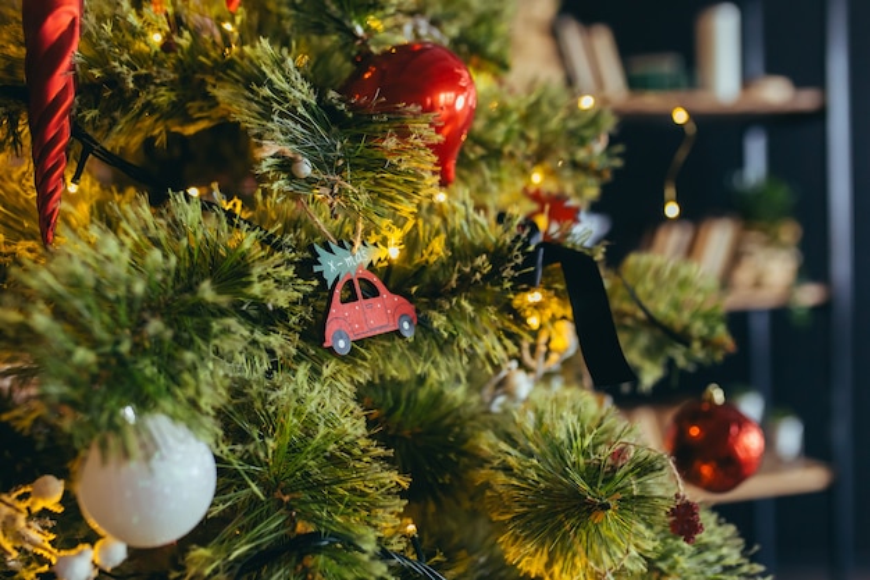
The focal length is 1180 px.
Q: Compare the red car ornament located at (364, 310) with the frosted white ornament located at (149, 486): which one is closer to the camera?
A: The frosted white ornament is nearer.
Q: Give me the width of the frosted white ornament located at (149, 486), please. Roughly is fine.
A: I'd say 8 centimeters.
Q: Judging from the image, how far is the large red bauble located at (420, 89) from the red car ornament located at (364, 310)? Roughly is fine.
A: Around 16 centimeters.
